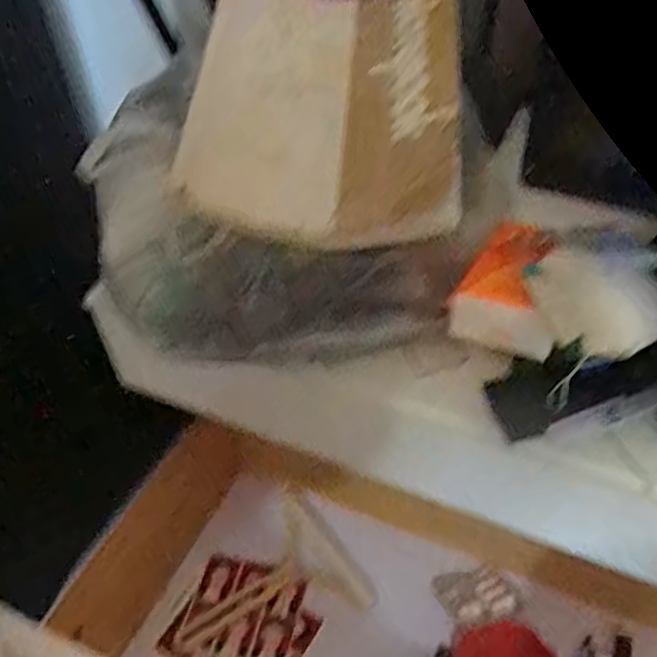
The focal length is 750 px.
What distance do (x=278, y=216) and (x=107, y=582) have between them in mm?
357

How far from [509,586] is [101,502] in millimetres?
342

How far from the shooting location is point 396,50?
0.430 metres

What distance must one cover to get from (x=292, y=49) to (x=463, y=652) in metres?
0.422

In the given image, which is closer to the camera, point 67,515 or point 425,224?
point 425,224

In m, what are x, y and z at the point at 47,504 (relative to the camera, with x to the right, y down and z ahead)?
(-0.229, 0.143, 0.605)

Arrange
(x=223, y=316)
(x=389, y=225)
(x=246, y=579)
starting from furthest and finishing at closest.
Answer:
(x=246, y=579), (x=223, y=316), (x=389, y=225)

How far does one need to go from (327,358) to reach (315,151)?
0.108 meters

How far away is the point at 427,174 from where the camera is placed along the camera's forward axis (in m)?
0.357

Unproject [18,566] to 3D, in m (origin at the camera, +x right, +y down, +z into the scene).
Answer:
(-0.258, 0.198, 0.614)

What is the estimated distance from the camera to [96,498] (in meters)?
0.627

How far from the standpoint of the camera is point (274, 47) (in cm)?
42.6

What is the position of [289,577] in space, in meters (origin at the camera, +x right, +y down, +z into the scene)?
(-0.031, 0.199, 0.589)

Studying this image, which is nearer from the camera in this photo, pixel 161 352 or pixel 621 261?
pixel 621 261

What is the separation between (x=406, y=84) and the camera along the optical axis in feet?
1.333

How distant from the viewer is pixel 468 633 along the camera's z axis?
538mm

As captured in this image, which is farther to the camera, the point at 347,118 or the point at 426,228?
the point at 347,118

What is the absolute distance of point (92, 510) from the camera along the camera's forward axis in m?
0.630

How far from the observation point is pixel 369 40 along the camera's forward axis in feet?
1.440

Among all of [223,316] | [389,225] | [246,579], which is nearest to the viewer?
[389,225]

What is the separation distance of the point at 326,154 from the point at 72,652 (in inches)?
12.04

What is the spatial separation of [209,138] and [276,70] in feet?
0.212

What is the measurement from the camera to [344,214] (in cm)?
35.9
